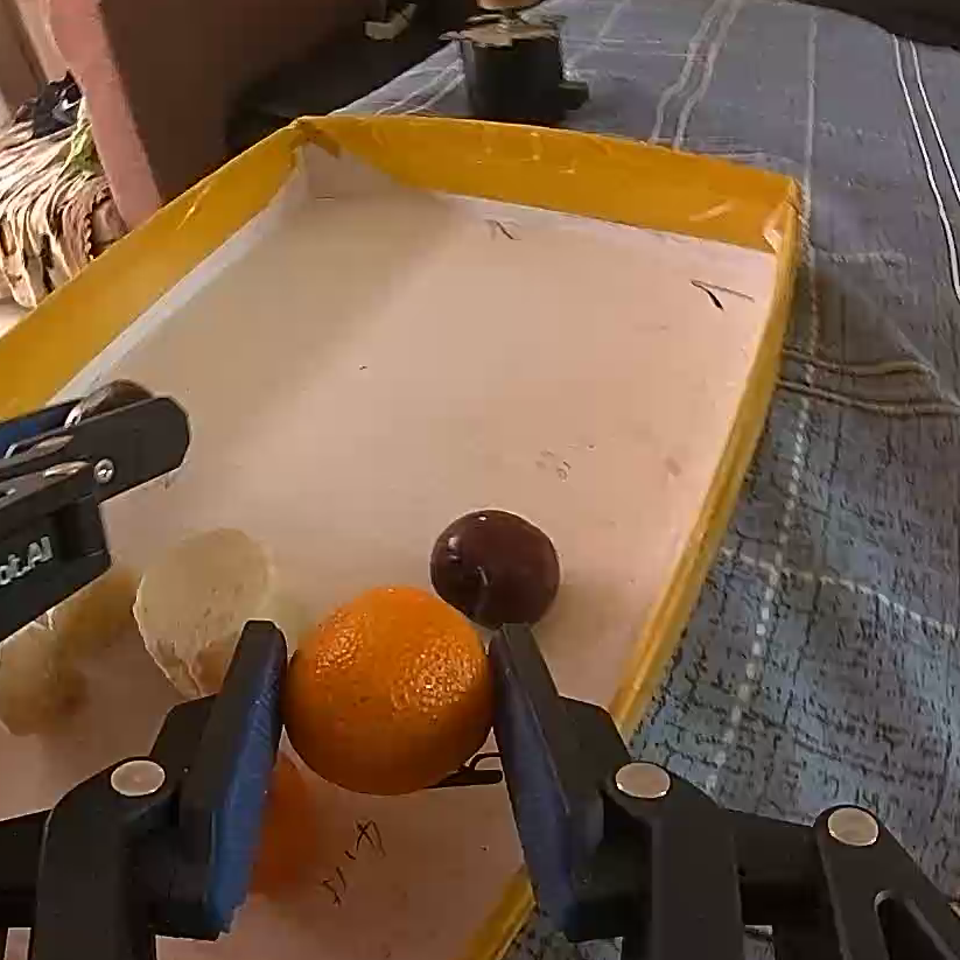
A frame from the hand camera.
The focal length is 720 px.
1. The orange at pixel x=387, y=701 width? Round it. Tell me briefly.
About 0.03m, judging by the image.
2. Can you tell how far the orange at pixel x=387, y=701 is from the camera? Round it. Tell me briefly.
Roughly 0.10m from the viewpoint.
